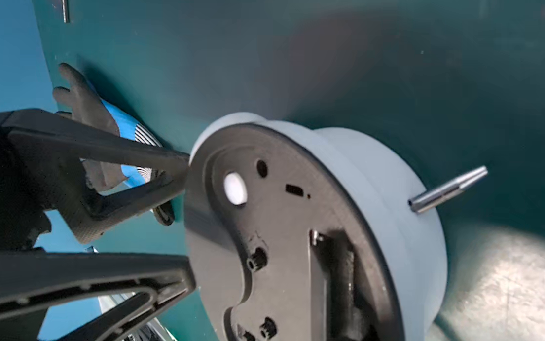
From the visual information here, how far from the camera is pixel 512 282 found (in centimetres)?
10.5

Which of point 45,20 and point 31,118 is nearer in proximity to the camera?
point 31,118

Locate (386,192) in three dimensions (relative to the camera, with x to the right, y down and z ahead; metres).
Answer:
(0.042, 0.007, 0.115)

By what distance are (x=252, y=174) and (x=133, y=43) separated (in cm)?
23.3

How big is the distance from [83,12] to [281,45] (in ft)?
0.97

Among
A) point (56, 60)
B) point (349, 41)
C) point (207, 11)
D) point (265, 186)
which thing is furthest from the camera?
point (56, 60)

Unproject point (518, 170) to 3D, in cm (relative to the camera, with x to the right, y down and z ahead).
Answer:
(8.1, 0.0, 10.0)

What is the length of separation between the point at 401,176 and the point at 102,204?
6.30 inches

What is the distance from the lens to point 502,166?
4.06 inches

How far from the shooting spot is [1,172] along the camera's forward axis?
172 mm

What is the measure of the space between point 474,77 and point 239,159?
0.281 feet

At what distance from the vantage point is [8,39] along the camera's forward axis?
536 millimetres

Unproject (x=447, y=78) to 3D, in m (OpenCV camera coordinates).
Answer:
(0.062, -0.030, 0.114)

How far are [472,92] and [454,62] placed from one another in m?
0.01

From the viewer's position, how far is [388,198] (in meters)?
0.11

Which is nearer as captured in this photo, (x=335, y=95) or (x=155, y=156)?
(x=335, y=95)

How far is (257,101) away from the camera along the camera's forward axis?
7.72 inches

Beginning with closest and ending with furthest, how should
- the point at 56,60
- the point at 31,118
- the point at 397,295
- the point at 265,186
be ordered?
the point at 397,295 → the point at 265,186 → the point at 31,118 → the point at 56,60

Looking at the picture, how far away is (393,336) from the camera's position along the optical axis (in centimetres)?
8.7

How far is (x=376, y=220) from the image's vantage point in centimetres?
9.2

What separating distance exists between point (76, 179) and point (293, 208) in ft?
0.43

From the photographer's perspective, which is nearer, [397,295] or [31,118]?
[397,295]

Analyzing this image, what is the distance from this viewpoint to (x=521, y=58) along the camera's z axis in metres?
0.10
